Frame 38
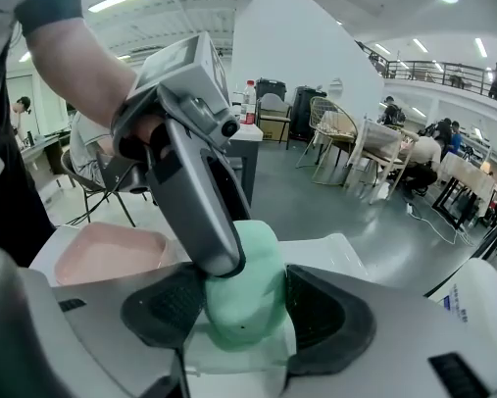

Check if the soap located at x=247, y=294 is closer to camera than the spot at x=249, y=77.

Yes.

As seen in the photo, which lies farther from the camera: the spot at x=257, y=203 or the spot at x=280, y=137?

spot at x=280, y=137

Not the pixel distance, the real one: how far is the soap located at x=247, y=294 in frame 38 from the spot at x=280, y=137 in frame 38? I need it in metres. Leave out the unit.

2.57

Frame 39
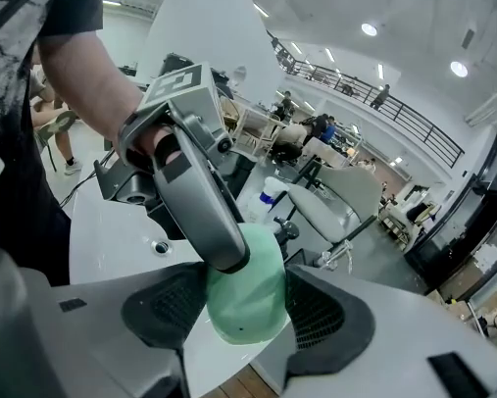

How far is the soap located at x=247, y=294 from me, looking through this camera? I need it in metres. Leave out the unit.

0.08

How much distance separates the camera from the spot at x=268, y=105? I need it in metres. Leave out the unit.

4.99

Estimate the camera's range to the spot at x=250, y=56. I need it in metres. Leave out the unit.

3.04

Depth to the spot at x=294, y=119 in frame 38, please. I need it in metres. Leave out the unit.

2.63

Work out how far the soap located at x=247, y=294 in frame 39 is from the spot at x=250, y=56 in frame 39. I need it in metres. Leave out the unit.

4.88

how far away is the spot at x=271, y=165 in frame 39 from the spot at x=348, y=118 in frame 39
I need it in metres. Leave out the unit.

4.87

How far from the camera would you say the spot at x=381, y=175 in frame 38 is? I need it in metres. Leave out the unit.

1.52

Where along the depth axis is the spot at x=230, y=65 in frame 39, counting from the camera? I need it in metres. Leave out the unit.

2.94

